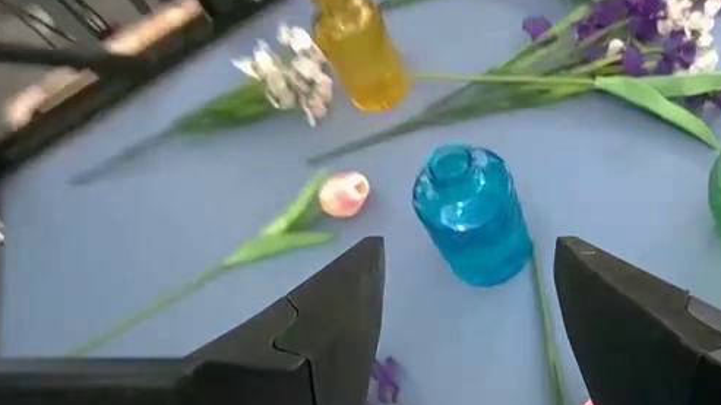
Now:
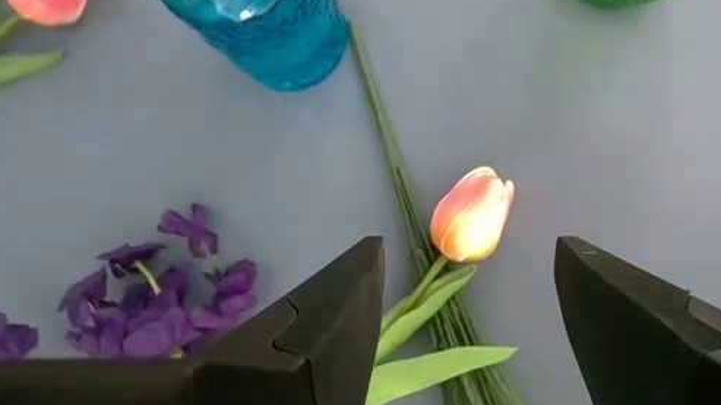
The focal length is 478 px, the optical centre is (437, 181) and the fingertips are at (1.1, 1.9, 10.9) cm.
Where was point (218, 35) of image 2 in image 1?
[443, 237]
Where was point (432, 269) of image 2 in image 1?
out of view
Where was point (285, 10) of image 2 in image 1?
[492, 228]
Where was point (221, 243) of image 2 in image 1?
[401, 395]
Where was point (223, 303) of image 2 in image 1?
out of view
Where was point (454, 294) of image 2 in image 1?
out of view
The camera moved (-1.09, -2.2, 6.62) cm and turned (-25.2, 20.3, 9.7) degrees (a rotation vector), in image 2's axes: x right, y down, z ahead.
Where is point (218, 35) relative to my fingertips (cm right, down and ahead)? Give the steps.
Match in image 1: (443, 237)
Lens distortion: small, but the point shifts too little to triangulate reliably
Depth by eye ≈ 18.8 cm
Right of the camera = (x - centre x) * depth / focal length = (218 - 437) * 18.8 / 478 = -8.6 cm
Down from the camera = (y - centre y) * depth / focal length = (35 - 181) * 18.8 / 478 = -5.7 cm
From the fingertips = (right, down, depth) - fingertips = (-8.6, -5.7, 18.8) - (1.1, 1.9, 10.9) = (-9.7, -7.6, 7.9) cm
Is that point where the fingertips would close? no
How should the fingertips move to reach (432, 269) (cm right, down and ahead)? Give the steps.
Match in image 1: out of view, so can't triangulate
Depth by eye ≈ 23.6 cm
Right of the camera = (x - centre x) * depth / focal length = (432 - 437) * 23.6 / 478 = -0.2 cm
Down from the camera = (y - centre y) * depth / focal length = (269 - 181) * 23.6 / 478 = 4.3 cm
From the fingertips = (right, down, depth) - fingertips = (-0.2, 4.3, 23.6) - (1.1, 1.9, 10.9) = (-1.3, 2.4, 12.7) cm
Is that point where the fingertips would close? no
